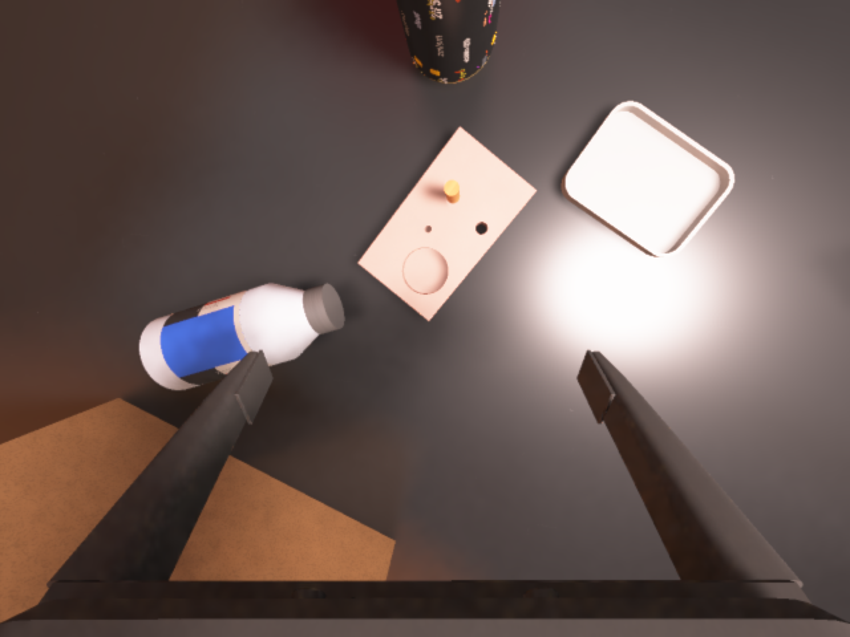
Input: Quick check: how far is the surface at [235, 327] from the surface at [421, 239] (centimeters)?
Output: 12 cm.
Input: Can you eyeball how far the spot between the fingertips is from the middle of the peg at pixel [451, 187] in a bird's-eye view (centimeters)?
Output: 7 cm.
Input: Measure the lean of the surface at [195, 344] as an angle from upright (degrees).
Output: 86 degrees.
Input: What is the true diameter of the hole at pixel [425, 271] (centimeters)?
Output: 3 cm.
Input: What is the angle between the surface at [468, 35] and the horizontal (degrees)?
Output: 90 degrees.
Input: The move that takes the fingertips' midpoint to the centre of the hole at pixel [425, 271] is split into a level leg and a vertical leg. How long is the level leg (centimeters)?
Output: 3 cm.
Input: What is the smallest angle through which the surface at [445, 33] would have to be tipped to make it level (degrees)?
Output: 90 degrees.
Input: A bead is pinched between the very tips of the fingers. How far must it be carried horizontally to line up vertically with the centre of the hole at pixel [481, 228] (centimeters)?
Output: 6 cm.
